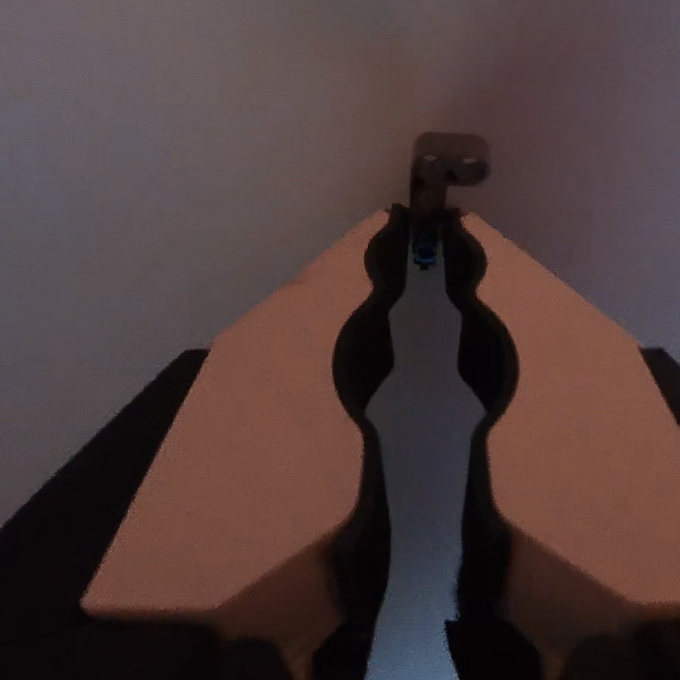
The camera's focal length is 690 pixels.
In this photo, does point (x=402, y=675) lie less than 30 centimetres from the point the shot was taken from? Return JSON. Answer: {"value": true}
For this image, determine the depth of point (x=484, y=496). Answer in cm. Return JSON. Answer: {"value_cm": 7.5}
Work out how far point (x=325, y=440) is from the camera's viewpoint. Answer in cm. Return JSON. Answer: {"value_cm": 8.4}
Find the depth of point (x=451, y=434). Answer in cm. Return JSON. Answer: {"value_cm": 15.8}
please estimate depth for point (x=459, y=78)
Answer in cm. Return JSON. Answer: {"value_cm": 15.5}
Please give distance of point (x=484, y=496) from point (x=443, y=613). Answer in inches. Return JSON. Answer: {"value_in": 3.8}
